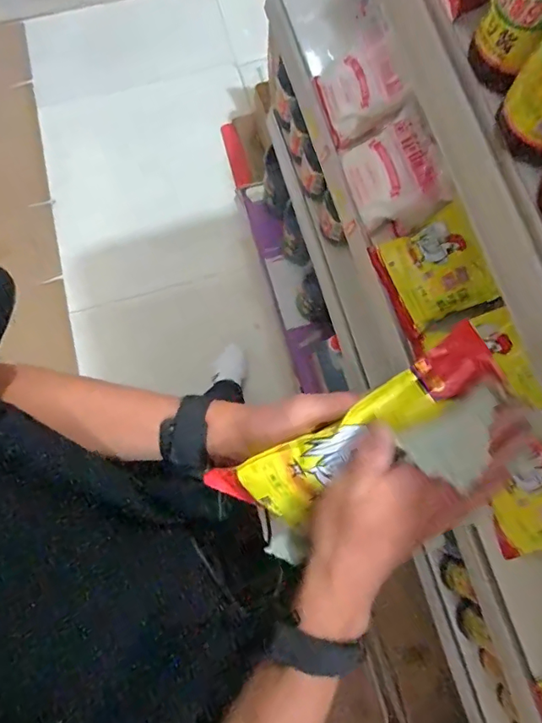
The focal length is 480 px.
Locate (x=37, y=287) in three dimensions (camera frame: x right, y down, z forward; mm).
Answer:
(-757, -240, 1568)

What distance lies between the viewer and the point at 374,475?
0.30 m

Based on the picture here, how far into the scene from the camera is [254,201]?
1.43 m

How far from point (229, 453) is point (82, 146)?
200.0 centimetres

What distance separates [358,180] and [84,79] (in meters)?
1.64

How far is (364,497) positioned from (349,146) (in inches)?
24.45

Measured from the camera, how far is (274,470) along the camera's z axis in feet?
1.10

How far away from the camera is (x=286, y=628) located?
12.49 inches

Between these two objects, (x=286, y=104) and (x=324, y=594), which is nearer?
(x=324, y=594)

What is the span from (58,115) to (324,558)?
2104mm

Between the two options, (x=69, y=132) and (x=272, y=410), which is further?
(x=69, y=132)

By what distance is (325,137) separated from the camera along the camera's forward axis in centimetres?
79.8

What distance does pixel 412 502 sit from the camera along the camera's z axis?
31.1cm

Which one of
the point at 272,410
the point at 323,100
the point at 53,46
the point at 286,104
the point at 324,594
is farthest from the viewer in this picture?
the point at 53,46

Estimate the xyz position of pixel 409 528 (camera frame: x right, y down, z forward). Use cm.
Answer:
(9.1, 11.0, 31.8)

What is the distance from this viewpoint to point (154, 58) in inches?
73.62

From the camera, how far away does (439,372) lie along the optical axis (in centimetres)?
30.7

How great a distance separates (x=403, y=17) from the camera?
2.063ft

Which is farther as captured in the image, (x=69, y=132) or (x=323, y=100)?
(x=69, y=132)

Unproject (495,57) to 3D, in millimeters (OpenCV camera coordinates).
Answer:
(169, -229, 364)

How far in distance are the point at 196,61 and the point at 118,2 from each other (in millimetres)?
326

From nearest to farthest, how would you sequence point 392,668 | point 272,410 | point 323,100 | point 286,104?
point 272,410 → point 323,100 → point 286,104 → point 392,668

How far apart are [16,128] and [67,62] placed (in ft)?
1.06
